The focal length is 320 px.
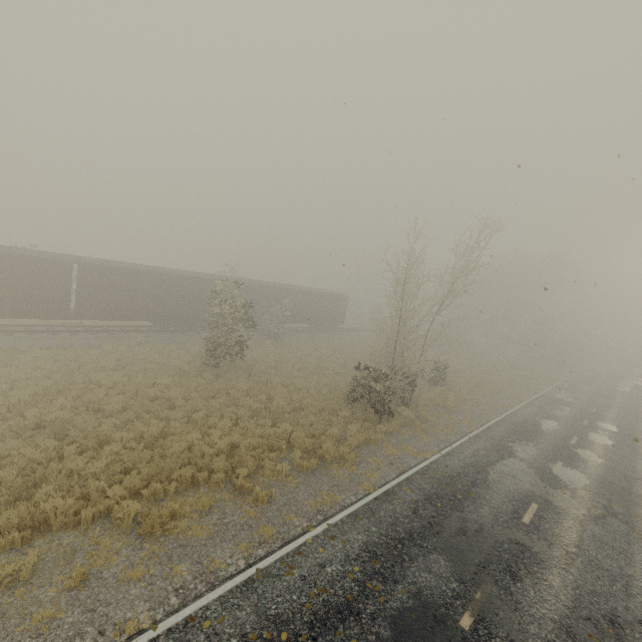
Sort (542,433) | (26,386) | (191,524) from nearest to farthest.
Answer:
(191,524)
(26,386)
(542,433)

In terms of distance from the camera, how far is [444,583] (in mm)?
7520

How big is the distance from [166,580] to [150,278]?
66.5 feet

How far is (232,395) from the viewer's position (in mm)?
16469

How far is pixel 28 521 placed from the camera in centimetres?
753

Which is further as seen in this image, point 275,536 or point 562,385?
point 562,385

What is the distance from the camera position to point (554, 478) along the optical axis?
43.4ft

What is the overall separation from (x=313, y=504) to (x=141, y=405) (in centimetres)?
834

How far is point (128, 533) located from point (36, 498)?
2479 mm

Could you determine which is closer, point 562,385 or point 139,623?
point 139,623

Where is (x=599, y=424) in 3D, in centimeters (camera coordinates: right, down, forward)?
(1869, 697, 2155)

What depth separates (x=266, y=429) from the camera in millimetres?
13086

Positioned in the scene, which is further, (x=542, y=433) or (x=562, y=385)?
(x=562, y=385)

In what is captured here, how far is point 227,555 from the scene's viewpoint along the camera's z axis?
760 cm

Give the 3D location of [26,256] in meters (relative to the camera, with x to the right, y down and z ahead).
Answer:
(-16.41, -3.61, 17.89)

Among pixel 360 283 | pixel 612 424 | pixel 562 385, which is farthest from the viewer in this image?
pixel 360 283

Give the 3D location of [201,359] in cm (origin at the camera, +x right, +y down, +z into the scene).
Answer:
(-787, 254, 2108)

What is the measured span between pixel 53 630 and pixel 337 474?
7.82 metres

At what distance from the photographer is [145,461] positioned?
33.9 ft

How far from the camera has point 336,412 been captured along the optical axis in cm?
1680
